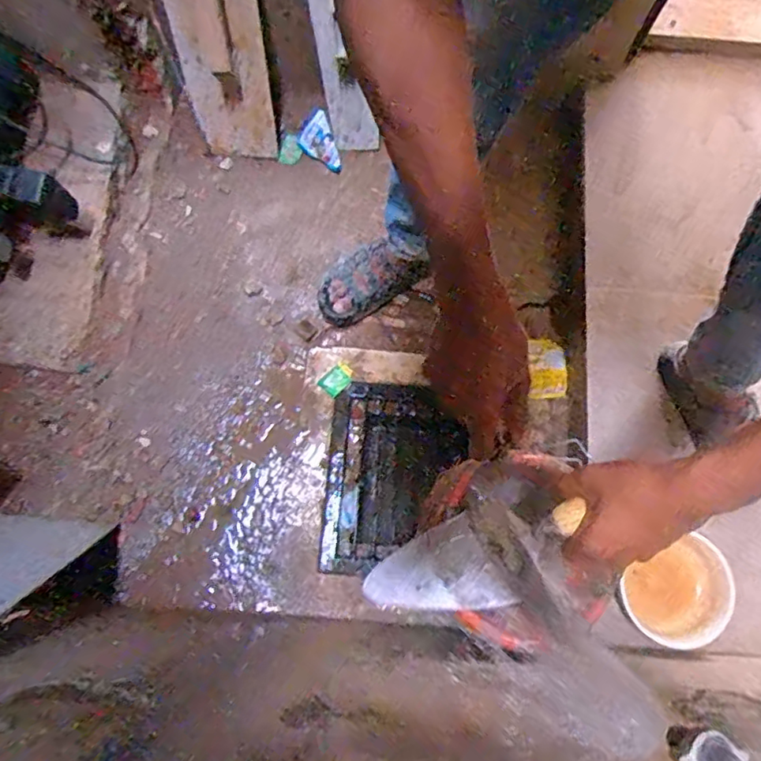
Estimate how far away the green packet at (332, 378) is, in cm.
106.2
